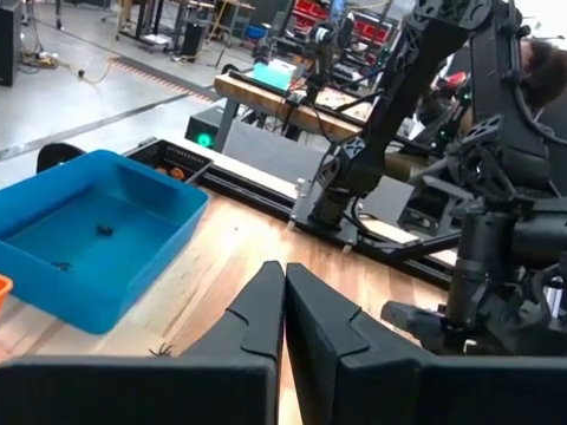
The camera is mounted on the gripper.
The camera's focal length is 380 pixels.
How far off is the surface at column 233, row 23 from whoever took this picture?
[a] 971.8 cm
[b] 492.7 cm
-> b
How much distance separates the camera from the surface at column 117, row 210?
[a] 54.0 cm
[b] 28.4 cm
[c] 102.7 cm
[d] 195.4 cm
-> a
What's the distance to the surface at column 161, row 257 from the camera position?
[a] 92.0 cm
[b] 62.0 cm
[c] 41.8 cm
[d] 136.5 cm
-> c
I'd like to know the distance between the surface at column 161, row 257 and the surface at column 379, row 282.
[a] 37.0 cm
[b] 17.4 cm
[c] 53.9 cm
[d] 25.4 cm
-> a
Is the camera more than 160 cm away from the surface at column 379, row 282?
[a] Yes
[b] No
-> b
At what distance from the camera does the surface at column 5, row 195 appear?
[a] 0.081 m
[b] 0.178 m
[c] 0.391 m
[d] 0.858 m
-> c
